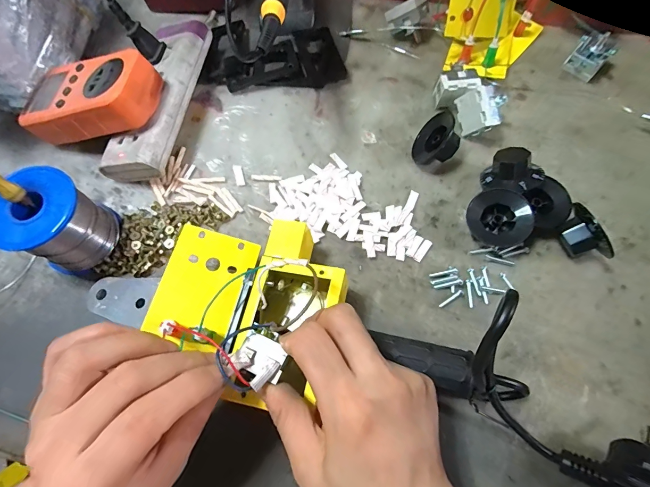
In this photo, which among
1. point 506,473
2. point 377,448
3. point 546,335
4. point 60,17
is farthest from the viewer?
point 60,17

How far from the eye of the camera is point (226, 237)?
26.5 cm

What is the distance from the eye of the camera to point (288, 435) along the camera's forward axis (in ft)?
0.597

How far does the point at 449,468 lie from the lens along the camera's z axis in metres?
0.233

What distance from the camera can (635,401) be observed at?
0.809 feet

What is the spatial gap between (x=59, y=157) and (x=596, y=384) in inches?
19.60

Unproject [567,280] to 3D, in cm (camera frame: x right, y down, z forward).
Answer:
(19.7, 3.0, 28.0)

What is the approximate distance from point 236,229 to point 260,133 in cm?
10.7

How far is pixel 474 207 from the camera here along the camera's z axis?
0.284 meters

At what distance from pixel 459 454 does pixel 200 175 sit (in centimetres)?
30.8

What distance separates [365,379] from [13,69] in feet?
1.294

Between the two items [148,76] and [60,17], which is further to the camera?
[60,17]

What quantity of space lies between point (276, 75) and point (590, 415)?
393 mm

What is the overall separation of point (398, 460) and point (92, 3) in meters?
0.503

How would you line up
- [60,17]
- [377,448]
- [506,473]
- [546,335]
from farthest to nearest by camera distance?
[60,17] → [546,335] → [506,473] → [377,448]

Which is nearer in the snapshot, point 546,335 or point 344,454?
point 344,454

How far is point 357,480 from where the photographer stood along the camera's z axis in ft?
0.502

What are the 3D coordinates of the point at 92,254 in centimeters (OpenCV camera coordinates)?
(-19.0, 0.9, 28.1)

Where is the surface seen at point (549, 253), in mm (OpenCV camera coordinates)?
(189, 8, 289)

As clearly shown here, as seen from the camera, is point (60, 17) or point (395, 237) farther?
point (60, 17)

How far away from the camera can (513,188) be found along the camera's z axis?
0.287 metres

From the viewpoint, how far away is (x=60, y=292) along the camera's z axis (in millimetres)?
286

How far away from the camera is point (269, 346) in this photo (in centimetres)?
20.5
